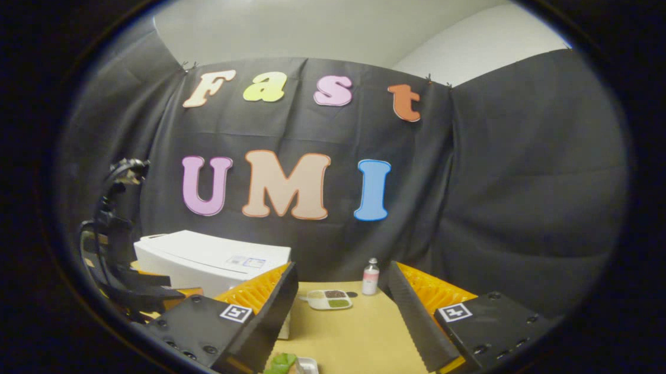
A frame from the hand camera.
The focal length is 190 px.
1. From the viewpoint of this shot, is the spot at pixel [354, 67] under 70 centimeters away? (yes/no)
no
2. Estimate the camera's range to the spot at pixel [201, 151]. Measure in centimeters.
It's 81.0 centimeters away.
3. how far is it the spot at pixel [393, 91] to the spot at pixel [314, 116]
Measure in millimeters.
Around 561 millimeters, point to point.
